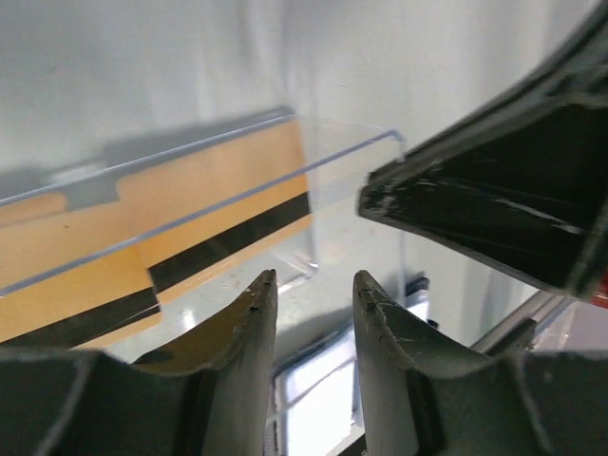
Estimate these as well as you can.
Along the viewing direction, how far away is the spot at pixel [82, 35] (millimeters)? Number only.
131

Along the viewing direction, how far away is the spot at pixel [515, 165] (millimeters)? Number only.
131

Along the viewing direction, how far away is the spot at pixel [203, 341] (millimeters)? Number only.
85

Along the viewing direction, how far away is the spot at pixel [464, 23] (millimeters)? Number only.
251

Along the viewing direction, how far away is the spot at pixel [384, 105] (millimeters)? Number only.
229

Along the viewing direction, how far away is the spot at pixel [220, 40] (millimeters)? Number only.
160

